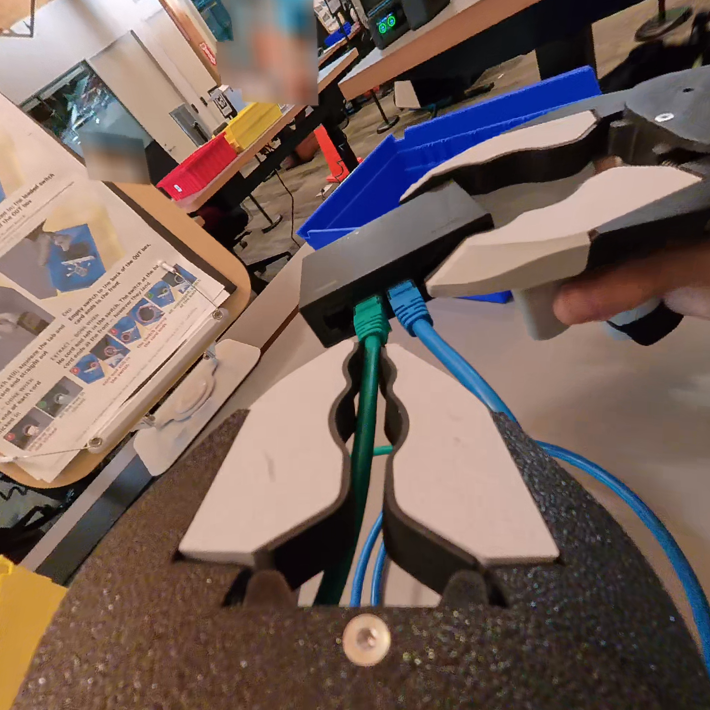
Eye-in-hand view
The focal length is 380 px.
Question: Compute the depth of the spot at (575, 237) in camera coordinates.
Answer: I'd estimate 12.7 centimeters.

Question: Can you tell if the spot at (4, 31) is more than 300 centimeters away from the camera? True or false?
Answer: true

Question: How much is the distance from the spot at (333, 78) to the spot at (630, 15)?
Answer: My estimate is 216.5 centimeters.

